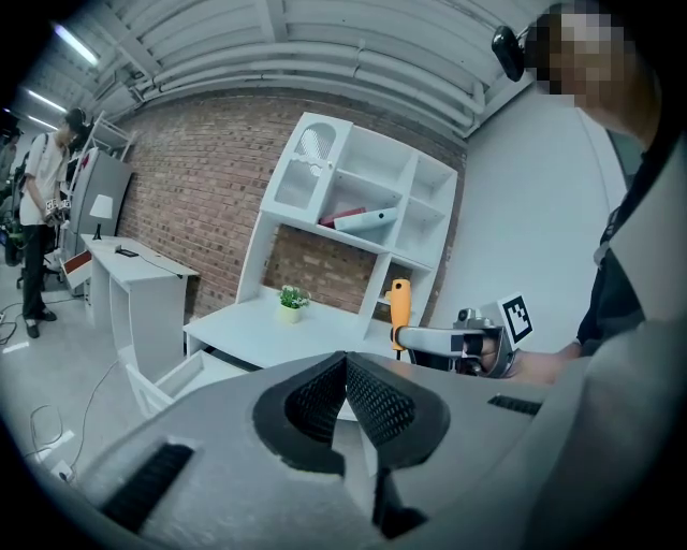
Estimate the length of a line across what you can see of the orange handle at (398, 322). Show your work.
Physical size: about 9.0 cm
Edge pixels: (398, 279), (398, 350)
Size in the image = 350 - 279 = 71 px
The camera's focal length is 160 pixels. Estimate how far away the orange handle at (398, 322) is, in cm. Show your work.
Depth = focal length * physical size / size in the image = 160 * 9.0 / 71 = 20.3 cm
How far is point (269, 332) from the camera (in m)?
0.64
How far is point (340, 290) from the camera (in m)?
1.11
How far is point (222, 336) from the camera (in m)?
0.48
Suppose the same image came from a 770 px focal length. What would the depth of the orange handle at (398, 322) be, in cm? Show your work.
Depth = focal length * physical size / size in the image = 770 * 9.0 / 71 = 97.6 cm
